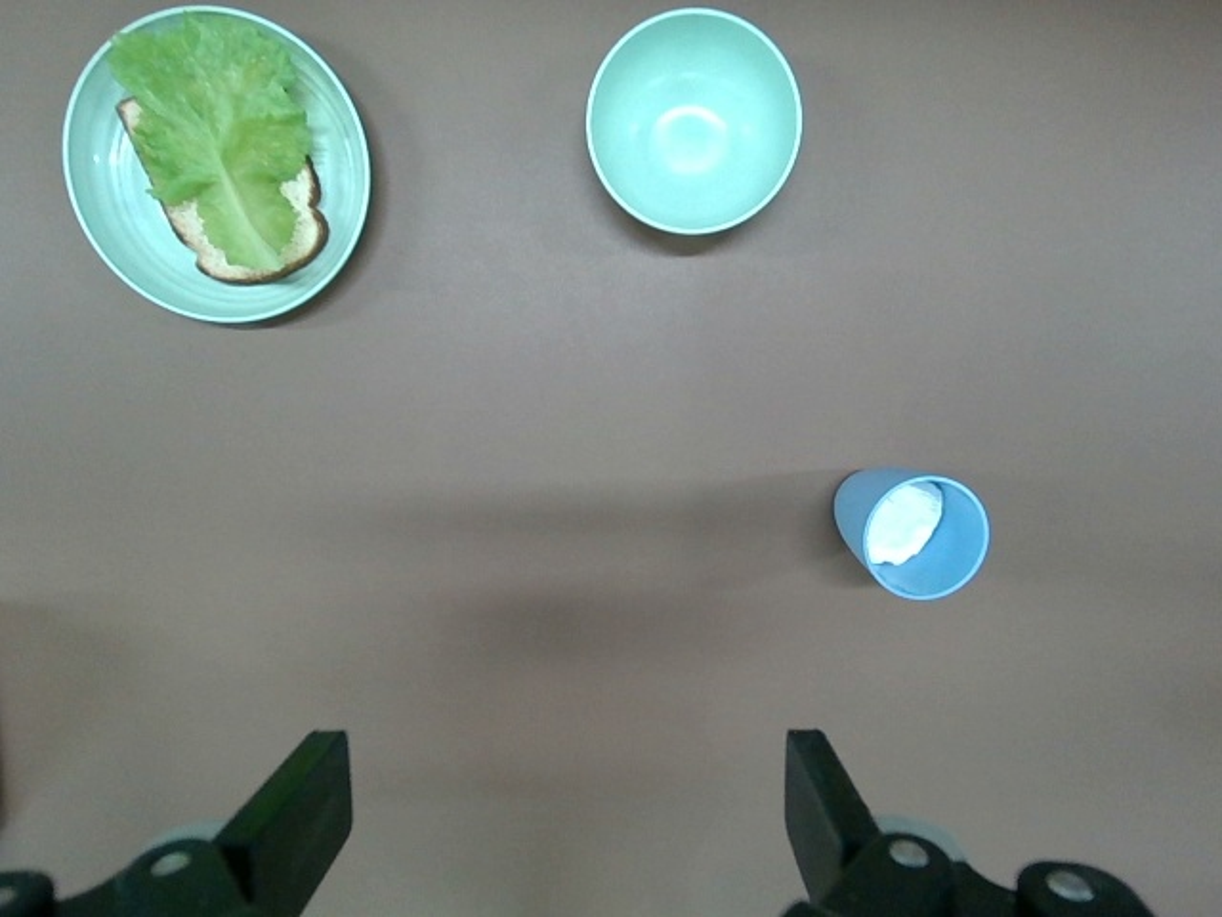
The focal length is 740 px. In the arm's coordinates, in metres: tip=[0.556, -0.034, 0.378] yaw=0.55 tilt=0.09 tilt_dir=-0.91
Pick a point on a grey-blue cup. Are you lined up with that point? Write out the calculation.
Grey-blue cup: pixel (948, 562)
Spot straight below the gripper: (597, 457)
Gap right in the image ≈ 0.231 m
Gap up in the image ≈ -0.063 m
Image right, in the arm's axes = (cos(yaw), sin(yaw)) = (cos(0.55), sin(0.55)) = (0.853, 0.523)
Image up, in the arm's axes = (-sin(yaw), cos(yaw)) = (-0.523, 0.853)
Move = gap right × image right + gap up × image up = 0.231 × (0.853, 0.523) + (-0.063) × (-0.523, 0.853) = (0.230, 0.067) m
Goal = tip + move = (0.556, -0.034) + (0.230, 0.067) = (0.786, 0.033) m
Length of the move = √(0.230² + 0.067²) = 0.240 m
Lined up (within 0.02 m)? 0.240 ≥ 0.02, so no
